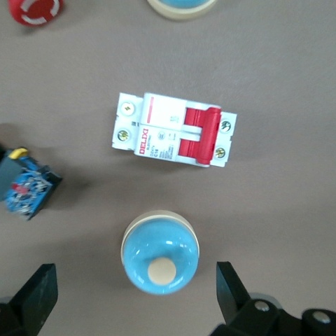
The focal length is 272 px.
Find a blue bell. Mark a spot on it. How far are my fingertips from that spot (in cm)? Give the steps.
Where the fingertips would meet: pixel (136, 267), depth ≈ 16.4 cm
Blue bell: pixel (160, 262), depth ≈ 19.1 cm
Forward = object depth − fingertip depth = 19.1 − 16.4 = 2.7 cm
Right of the fingertips ≈ 1.5 cm
Down from the fingertips ≈ 0.6 cm
Straight-line distance = √(forward² + right² + down²) = √(2.7² + 1.5² + 0.6²) = 3.1 cm
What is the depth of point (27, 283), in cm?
12.5
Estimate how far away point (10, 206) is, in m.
0.193
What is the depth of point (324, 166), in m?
0.222
